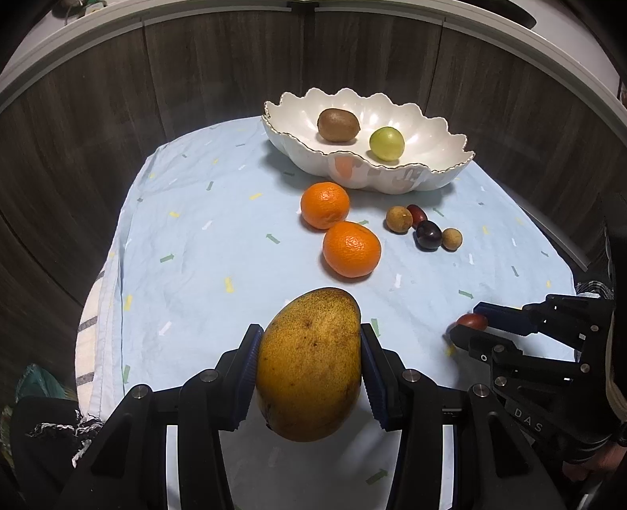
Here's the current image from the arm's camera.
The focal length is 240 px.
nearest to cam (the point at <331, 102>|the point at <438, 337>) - The point at <438, 337>.
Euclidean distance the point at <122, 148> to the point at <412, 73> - 637mm.
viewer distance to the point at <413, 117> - 344mm.
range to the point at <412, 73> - 410mm.
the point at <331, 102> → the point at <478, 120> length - 331mm.
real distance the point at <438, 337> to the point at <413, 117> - 357mm.
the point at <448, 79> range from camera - 366mm.
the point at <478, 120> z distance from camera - 383mm.
